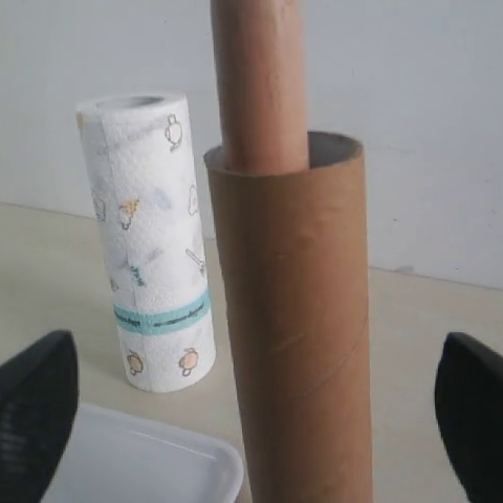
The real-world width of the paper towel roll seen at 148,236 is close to 0.079 m.
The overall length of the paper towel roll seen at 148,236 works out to 0.249 m.
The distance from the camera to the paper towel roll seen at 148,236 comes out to 0.392 m.
